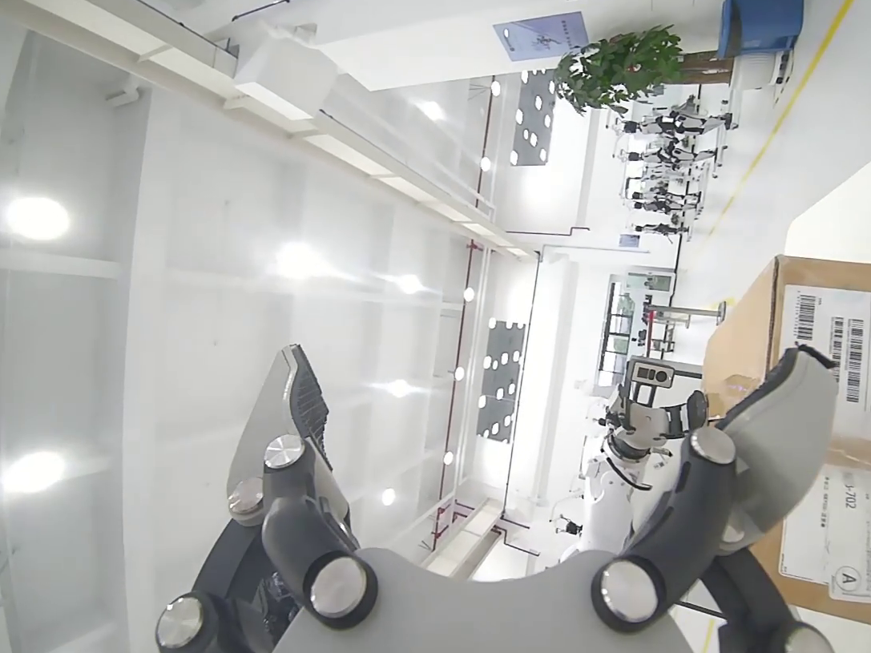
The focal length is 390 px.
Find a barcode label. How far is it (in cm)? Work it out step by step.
Location: (853, 384)
Edge pixels: (853, 402), (856, 319)
Span in the image = sqrt((856 - 853)**2 + (402 - 319)**2) = 83 px
Physical span ~ 5.6 cm
Depth = focal length * physical span / span in the image = 390 * 5.6 / 83 = 26.3 cm
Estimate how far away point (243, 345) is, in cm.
354.1
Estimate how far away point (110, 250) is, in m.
2.83
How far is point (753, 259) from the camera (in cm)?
295.1
